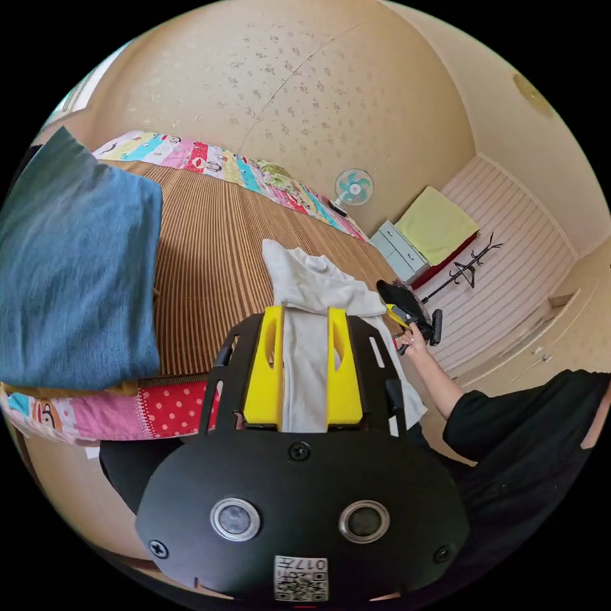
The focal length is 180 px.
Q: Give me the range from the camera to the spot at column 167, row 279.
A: 28.9 centimetres
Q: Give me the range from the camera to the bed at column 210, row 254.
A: 39.4 centimetres
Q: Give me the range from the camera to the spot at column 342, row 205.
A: 169.6 centimetres
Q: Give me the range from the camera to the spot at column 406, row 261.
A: 214.3 centimetres
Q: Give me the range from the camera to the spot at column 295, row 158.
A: 129.1 centimetres
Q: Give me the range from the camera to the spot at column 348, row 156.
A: 140.2 centimetres
